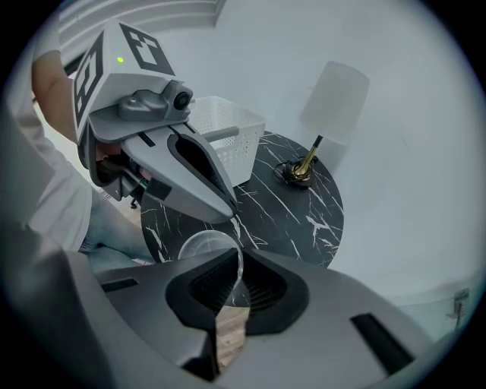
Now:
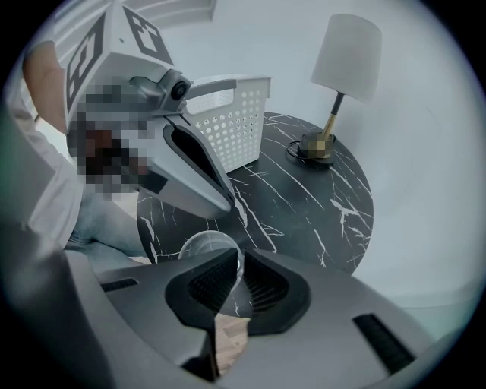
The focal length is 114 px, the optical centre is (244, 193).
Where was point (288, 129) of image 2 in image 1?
[277, 150]
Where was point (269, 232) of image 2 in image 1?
[256, 241]
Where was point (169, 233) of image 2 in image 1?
[175, 242]
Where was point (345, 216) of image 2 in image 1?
[317, 229]
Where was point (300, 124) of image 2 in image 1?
[287, 144]
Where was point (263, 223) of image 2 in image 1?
[252, 235]
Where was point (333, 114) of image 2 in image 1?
[315, 146]
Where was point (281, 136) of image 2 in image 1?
[270, 157]
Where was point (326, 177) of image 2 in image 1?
[304, 197]
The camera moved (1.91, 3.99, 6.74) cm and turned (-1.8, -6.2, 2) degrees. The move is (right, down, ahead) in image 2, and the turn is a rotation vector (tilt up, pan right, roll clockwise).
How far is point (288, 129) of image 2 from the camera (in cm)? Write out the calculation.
Match in image 1: (277, 150)
Lens distortion: too large to triangulate
Depth by eye ~ 43.9 cm
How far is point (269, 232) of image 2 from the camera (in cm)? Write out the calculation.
Match in image 1: (256, 241)
Lens distortion: small
Without the rotation = (256, 241) rotated by (1.8, 6.2, -2) degrees = (270, 237)
Shift in y = 237 - 232 = 5 px, too small to triangulate
Depth by eye ~ 22.2 cm
